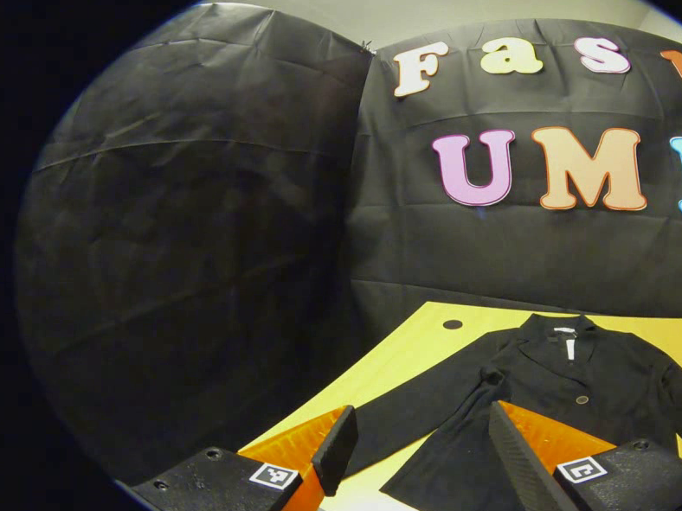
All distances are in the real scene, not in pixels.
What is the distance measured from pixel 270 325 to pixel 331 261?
372 mm

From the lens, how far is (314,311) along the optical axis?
92.1 centimetres

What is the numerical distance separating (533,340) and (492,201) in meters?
0.524

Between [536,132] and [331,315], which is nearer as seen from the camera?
[536,132]

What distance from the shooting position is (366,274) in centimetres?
108.2

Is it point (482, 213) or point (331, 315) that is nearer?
point (482, 213)

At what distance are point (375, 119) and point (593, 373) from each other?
1.194m

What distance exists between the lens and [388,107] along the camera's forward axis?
3.230 feet

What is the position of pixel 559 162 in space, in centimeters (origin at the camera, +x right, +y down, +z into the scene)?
(59.7, -33.6, 56.3)

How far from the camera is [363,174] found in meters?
1.063

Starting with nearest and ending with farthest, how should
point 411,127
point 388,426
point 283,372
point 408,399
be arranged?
point 388,426, point 408,399, point 283,372, point 411,127

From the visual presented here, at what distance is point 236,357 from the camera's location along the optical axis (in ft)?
2.053

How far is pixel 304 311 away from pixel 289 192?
0.424m

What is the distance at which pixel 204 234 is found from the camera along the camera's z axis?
0.582 meters

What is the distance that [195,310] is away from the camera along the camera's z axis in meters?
0.550

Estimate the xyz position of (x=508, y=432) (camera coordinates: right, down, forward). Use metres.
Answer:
(0.067, 0.089, 0.079)

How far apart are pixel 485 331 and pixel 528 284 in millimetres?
317

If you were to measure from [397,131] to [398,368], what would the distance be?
948 mm

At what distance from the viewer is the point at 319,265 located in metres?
0.954

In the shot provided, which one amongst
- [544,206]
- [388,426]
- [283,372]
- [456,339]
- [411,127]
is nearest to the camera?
[388,426]

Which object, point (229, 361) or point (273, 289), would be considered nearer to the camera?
point (229, 361)

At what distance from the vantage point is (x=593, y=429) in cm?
16.7

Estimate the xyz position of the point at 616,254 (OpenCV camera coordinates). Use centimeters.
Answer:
(76.1, -2.6, 48.0)
